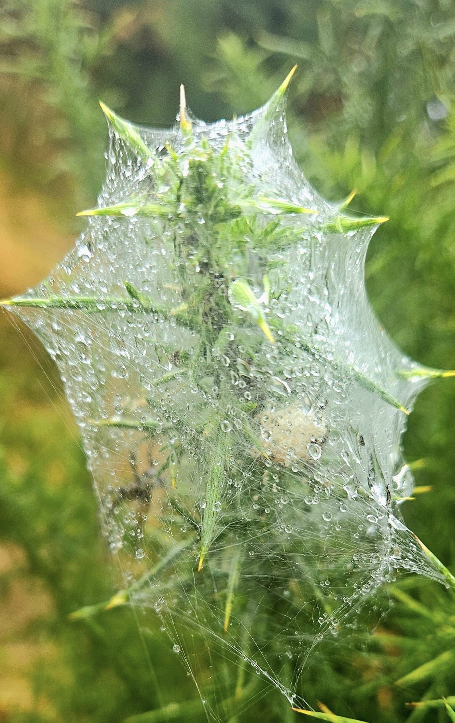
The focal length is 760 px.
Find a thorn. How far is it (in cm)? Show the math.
Location: (127, 133)
Edges: (99, 100), (149, 158)
Size in pixels = sqrt((149 - 99)^2 + (158 - 100)^2) = 77 px
True size: about 1.2 cm
Depth = focal length * true size / size in pixels = 760 * 1.2 / 77 = 11.8 cm
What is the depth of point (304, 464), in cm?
12.4
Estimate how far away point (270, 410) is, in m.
0.121
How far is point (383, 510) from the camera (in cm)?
13.0
